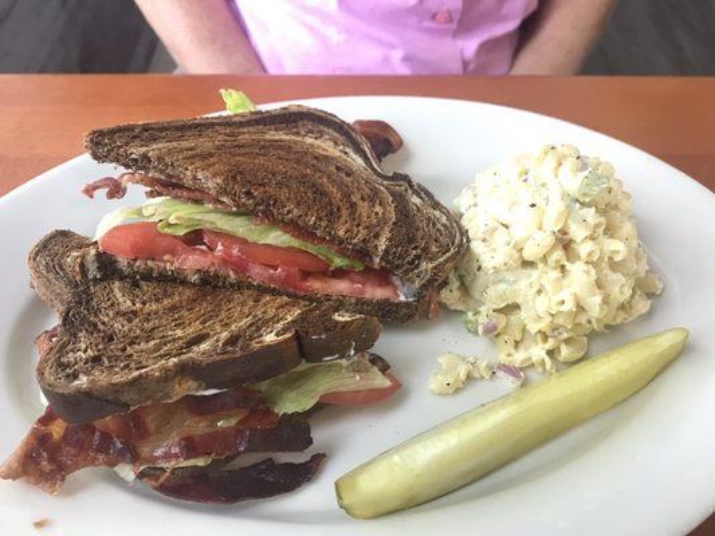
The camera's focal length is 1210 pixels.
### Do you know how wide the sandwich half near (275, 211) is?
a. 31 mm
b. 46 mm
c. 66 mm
c. 66 mm

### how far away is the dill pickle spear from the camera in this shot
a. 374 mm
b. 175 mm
a. 374 mm

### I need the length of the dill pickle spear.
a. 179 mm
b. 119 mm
b. 119 mm

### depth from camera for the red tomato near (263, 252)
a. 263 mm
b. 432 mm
b. 432 mm

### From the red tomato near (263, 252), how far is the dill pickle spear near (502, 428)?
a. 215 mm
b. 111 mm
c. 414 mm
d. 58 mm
b. 111 mm

